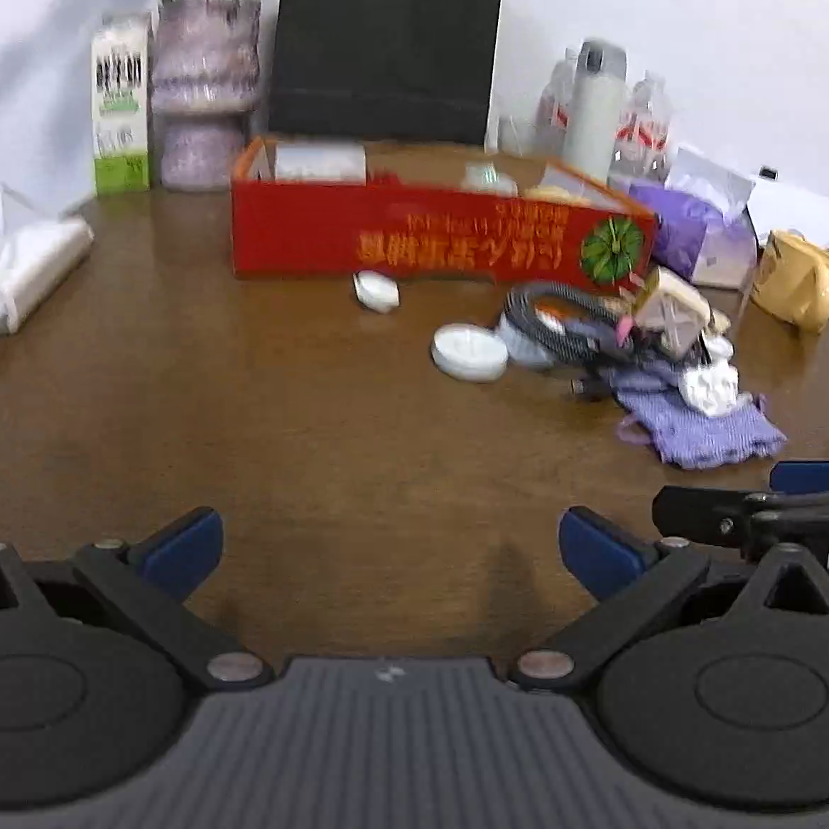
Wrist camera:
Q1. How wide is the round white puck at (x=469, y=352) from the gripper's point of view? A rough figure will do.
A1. Best guess: 4 cm.

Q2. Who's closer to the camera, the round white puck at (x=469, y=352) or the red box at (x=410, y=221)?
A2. The round white puck is the nearer one.

